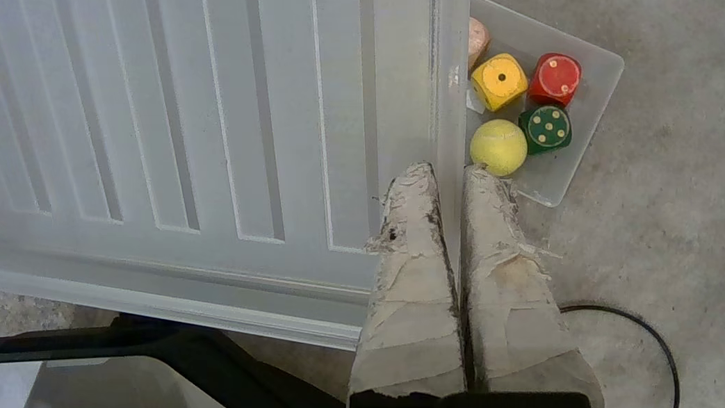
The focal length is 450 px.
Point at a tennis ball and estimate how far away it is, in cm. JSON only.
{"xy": [498, 147], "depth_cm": 50.0}
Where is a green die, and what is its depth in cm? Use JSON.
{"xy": [546, 128], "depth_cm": 50.0}
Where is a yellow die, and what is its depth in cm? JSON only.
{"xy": [500, 80], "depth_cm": 50.5}
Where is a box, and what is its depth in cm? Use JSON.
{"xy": [588, 128], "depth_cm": 48.0}
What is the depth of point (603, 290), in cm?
55.1
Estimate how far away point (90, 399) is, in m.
0.334
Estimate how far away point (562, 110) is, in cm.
51.1
